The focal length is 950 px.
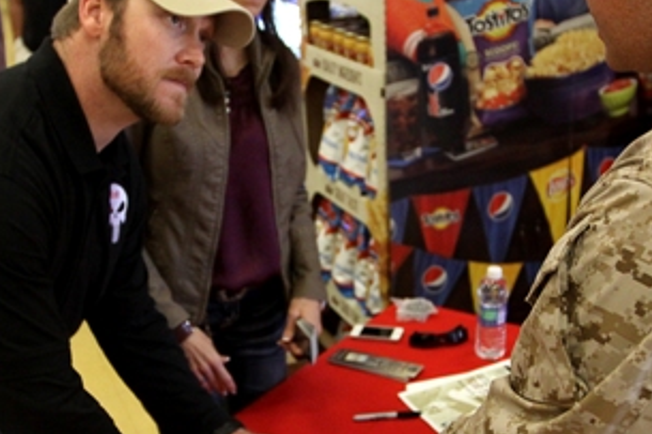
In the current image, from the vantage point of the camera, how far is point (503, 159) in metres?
3.36

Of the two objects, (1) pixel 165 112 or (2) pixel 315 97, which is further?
(2) pixel 315 97

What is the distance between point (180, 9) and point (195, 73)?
126 mm

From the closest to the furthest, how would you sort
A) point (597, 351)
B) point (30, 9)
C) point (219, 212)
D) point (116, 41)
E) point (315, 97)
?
1. point (597, 351)
2. point (116, 41)
3. point (219, 212)
4. point (315, 97)
5. point (30, 9)

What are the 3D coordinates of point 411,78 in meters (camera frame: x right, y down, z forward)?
(0.29, -0.47, 3.29)

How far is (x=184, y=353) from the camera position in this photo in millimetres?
1947

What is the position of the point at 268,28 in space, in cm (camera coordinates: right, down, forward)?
(-13, -43, 224)

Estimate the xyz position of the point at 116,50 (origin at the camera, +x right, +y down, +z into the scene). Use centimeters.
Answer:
(-31, -25, 144)

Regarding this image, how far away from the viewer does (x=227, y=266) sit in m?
2.23

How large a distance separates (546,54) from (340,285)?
131 cm

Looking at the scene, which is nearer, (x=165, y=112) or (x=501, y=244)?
(x=165, y=112)

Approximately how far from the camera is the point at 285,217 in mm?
2307

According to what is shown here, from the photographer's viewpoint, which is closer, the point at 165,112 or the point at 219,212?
the point at 165,112

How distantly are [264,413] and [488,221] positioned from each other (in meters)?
1.71

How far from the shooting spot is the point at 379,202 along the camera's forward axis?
3.53 metres

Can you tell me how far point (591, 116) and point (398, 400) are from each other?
5.88 ft

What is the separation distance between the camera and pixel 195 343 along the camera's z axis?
205 centimetres

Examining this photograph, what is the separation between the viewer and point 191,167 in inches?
81.5

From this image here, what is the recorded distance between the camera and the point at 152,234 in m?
2.13

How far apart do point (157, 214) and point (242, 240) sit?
0.23 m

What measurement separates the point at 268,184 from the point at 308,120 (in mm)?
1822

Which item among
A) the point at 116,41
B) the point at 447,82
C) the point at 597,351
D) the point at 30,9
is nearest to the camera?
the point at 597,351

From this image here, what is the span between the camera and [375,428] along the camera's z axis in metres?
1.86
